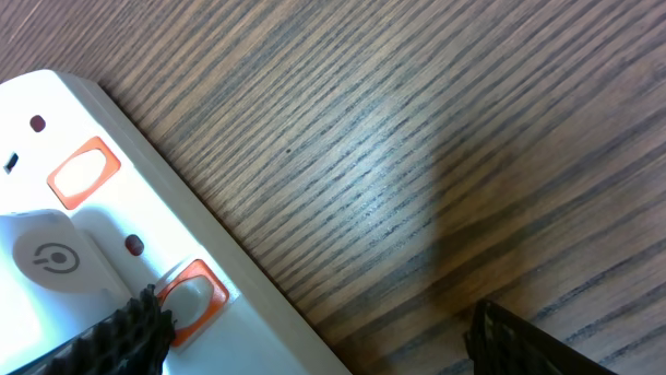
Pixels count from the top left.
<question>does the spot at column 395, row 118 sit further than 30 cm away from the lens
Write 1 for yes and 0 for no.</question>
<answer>0</answer>
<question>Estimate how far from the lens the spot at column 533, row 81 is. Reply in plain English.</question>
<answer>The spot at column 533, row 81 lies at roughly 9.7 cm from the camera.</answer>
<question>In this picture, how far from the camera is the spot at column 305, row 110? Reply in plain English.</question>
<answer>The distance from the camera to the spot at column 305, row 110 is 11.5 cm.</answer>
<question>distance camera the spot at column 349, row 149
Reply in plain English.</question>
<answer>The spot at column 349, row 149 is at a depth of 11.2 cm.</answer>
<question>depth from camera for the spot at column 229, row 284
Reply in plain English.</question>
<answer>The range from the camera to the spot at column 229, row 284 is 10.2 cm.</answer>
